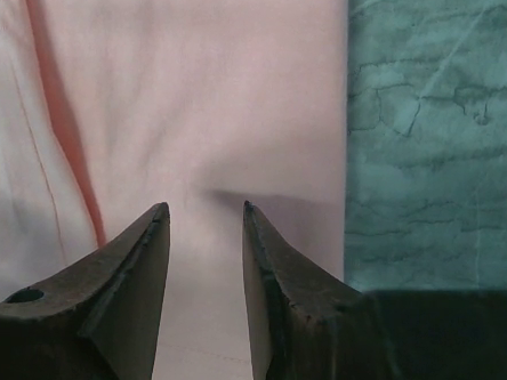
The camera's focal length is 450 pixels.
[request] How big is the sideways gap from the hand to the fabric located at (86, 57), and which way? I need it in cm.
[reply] Should be 4.5 centimetres to the left.
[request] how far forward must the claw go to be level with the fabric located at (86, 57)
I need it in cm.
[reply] Estimated 5.4 centimetres.
